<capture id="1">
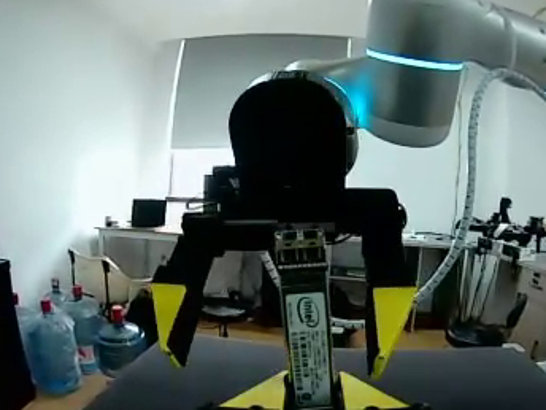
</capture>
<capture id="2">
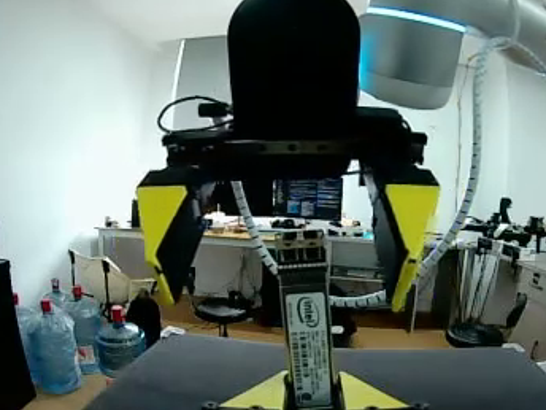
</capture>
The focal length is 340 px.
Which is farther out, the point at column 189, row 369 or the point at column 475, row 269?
The point at column 475, row 269
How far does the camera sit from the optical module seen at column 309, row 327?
0.3ft
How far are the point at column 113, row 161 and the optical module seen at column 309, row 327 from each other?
9.7ft
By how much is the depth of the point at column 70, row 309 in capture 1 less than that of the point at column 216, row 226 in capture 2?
3.5ft
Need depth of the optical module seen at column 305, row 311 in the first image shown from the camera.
0.3ft
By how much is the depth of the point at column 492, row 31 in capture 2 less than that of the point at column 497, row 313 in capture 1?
5.0ft
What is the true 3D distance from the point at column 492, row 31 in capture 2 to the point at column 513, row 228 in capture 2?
6.4ft
